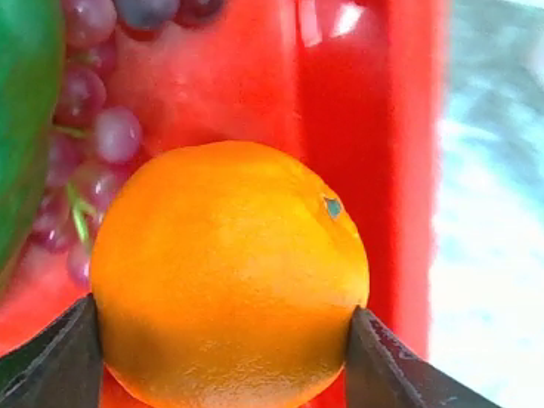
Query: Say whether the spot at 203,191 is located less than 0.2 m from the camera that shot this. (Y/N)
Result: Y
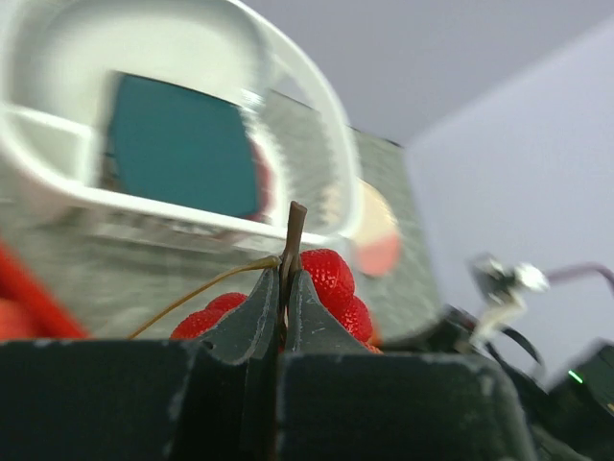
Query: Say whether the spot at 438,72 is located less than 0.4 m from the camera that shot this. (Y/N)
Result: N
